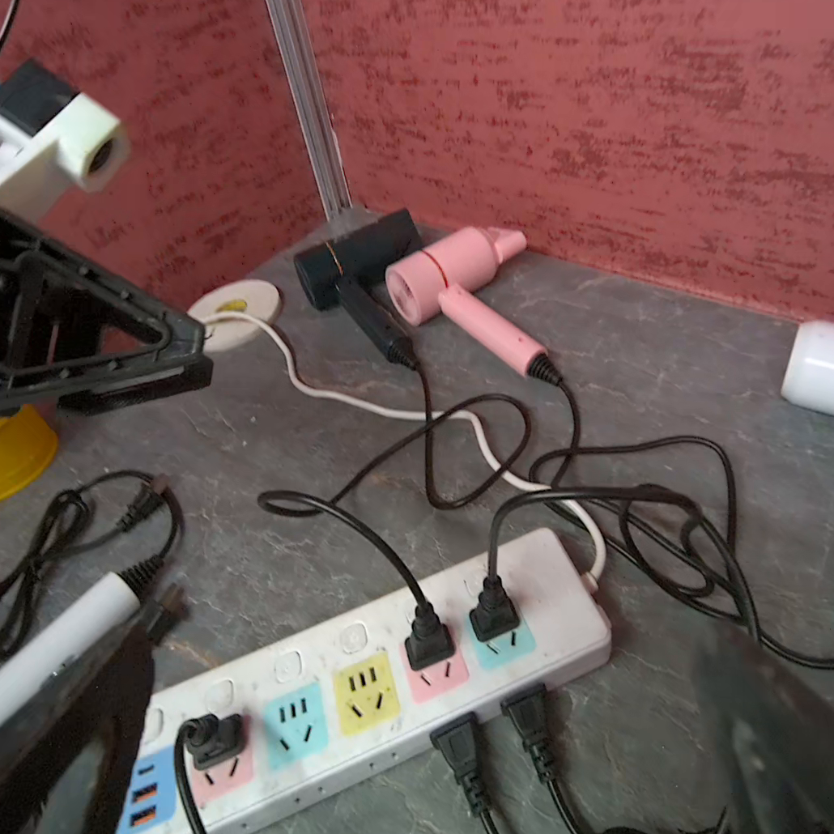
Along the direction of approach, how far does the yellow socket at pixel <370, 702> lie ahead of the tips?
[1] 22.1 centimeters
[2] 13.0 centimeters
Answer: 2
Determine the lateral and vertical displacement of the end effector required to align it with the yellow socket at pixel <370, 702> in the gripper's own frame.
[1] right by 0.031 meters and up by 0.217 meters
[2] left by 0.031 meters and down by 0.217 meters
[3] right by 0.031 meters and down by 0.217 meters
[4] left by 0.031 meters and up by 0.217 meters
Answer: 2
